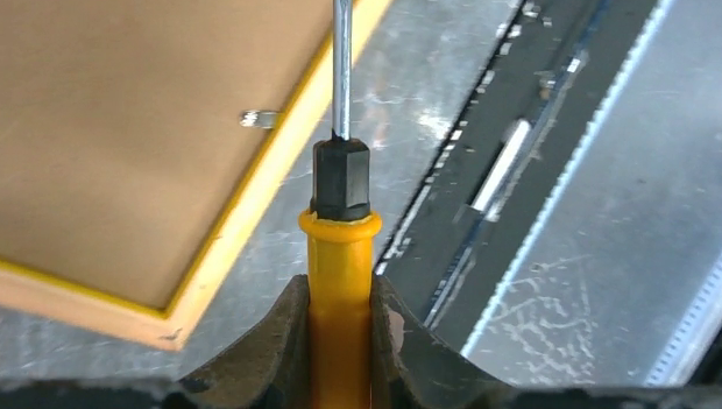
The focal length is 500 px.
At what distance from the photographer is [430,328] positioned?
0.366 m

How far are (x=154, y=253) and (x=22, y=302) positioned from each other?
0.056 meters

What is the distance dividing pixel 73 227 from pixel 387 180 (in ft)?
0.560

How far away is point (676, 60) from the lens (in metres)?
0.426

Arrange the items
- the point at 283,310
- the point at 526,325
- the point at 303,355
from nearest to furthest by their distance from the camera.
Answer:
1. the point at 303,355
2. the point at 283,310
3. the point at 526,325

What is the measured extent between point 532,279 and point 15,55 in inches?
14.74

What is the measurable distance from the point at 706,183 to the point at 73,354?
1.901 ft

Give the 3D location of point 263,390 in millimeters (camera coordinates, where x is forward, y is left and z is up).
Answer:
(68, 13, -25)

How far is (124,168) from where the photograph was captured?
21.6cm

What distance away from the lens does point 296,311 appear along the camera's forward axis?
0.109 m

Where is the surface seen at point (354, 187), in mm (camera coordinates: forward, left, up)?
(111, 2, 4)

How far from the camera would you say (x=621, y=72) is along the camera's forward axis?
390 millimetres

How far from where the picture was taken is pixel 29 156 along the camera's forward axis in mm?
195

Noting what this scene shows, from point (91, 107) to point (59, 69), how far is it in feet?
0.058

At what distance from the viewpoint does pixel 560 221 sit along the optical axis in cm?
41.1

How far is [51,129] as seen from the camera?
7.76 inches

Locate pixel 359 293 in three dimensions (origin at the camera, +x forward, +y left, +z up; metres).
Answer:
(0.117, 0.001, -0.021)

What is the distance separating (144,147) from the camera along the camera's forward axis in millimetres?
218

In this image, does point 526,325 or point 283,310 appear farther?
point 526,325

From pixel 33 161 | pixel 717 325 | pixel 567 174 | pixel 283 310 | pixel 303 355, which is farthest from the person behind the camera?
pixel 717 325

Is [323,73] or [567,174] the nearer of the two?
[323,73]

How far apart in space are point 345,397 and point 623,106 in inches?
14.89

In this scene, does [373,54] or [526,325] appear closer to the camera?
[373,54]
